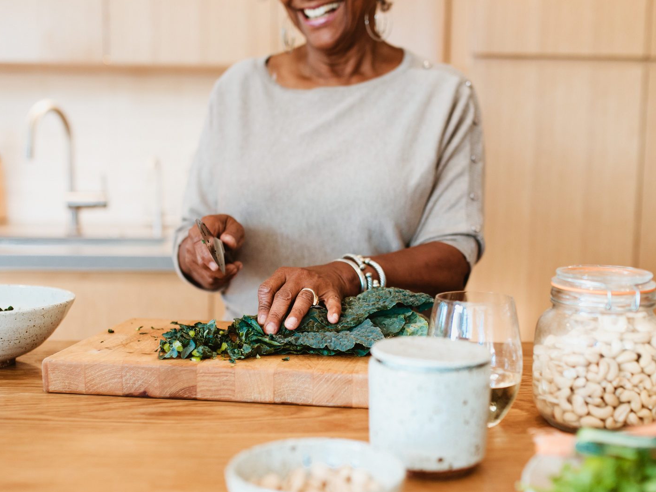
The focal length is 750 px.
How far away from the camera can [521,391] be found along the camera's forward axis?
106 cm

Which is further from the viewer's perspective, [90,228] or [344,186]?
[90,228]

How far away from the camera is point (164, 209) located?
297cm

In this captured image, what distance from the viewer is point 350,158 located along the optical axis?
161 centimetres

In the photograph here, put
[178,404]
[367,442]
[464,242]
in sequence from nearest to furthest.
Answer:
[367,442] < [178,404] < [464,242]

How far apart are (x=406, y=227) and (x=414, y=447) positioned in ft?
3.10

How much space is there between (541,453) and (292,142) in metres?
1.12

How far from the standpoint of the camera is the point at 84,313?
2288 mm

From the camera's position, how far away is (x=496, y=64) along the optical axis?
8.31 feet

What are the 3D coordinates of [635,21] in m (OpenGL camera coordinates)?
(1.03, 0.75, -2.52)

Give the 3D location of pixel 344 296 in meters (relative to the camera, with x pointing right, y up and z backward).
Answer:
(0.03, -0.08, -1.23)

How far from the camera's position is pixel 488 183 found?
2603mm

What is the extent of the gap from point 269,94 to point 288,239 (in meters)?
0.34

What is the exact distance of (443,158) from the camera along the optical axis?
5.30ft

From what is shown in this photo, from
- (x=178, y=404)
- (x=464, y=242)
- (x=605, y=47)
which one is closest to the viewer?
(x=178, y=404)

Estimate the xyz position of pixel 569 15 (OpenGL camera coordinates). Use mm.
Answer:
(806, 767, -2511)

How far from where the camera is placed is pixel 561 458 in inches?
26.7

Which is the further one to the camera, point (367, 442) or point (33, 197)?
point (33, 197)

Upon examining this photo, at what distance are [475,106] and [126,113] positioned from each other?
5.68ft

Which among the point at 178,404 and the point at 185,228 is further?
the point at 185,228

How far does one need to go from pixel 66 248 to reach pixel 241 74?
0.98 metres

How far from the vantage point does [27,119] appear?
2887 mm

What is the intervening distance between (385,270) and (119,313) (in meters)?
1.20
